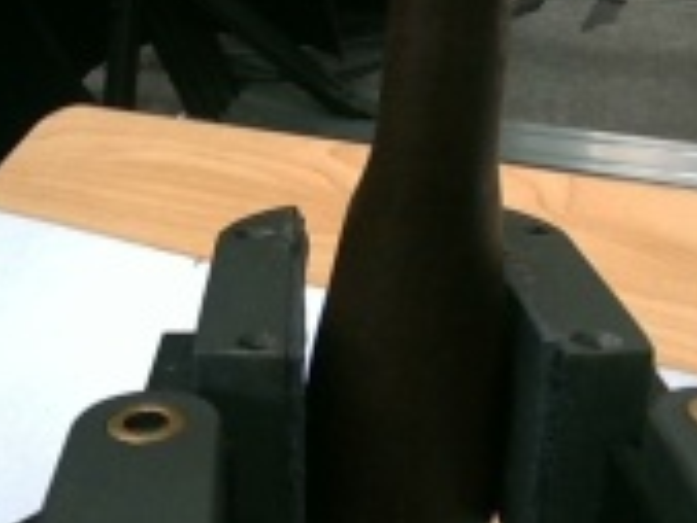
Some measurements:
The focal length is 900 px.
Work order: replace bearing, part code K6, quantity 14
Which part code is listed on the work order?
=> K6
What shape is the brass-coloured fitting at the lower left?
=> A round ring
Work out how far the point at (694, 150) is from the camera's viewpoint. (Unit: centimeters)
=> 129
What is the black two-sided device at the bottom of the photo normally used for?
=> Gripping and holding objects
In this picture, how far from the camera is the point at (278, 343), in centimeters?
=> 8
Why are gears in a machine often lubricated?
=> Lubrication reduces friction and wear between the gear teeth.
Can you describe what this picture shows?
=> A dark brown object, wider at the bottom and narrower at the top, stands between two black gripper jaws, with a light wood-coloured table and a white surface behind it.
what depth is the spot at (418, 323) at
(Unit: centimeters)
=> 8
